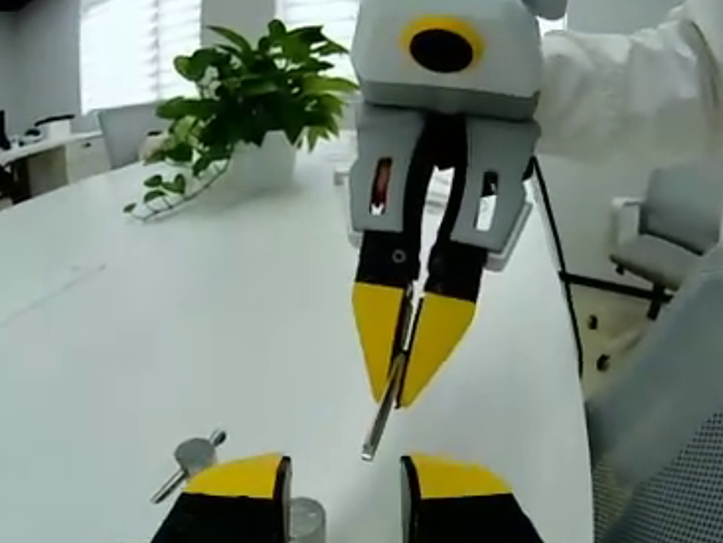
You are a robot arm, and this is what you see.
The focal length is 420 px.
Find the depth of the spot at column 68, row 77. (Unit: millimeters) ~3149 mm.
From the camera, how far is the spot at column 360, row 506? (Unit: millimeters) ~215 mm.
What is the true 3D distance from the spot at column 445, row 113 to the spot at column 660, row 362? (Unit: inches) ~9.2 in.
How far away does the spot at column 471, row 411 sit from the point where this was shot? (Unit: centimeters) ~29.2 cm.
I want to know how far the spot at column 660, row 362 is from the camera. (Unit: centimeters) ~23.9 cm.
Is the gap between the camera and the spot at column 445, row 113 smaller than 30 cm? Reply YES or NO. YES.
